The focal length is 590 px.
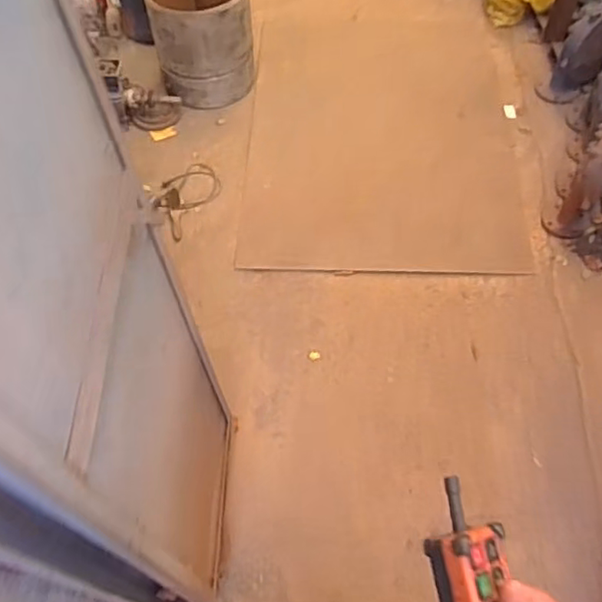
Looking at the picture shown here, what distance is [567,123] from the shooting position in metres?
2.38

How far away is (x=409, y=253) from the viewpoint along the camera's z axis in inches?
81.25

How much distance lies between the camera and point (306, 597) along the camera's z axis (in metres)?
1.49

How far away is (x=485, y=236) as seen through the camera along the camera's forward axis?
6.860ft

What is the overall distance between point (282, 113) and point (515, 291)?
117.0 centimetres

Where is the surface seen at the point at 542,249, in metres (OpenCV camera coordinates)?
(0.820, -0.173, 2.052)

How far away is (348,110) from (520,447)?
1.46m

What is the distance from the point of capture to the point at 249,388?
71.04 inches

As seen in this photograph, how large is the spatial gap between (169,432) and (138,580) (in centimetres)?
28.1

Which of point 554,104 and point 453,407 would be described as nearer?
point 453,407

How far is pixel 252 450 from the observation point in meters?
1.70

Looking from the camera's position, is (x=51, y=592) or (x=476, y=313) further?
(x=476, y=313)

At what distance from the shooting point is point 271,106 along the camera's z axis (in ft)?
8.11

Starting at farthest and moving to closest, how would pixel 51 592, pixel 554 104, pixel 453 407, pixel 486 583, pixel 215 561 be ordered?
pixel 554 104
pixel 453 407
pixel 215 561
pixel 51 592
pixel 486 583

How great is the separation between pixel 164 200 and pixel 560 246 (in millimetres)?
1407

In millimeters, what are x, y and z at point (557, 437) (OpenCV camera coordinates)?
(740, 396, 1719)

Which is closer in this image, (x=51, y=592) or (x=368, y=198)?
(x=51, y=592)

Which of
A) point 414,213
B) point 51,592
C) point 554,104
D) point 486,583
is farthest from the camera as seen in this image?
point 554,104

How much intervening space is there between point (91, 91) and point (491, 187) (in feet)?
5.69

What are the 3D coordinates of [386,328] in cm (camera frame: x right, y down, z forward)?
(27.4, 9.0, 191.2)

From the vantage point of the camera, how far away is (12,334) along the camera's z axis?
0.54 meters

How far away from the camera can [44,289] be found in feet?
2.01

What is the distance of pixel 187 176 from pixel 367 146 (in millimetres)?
699
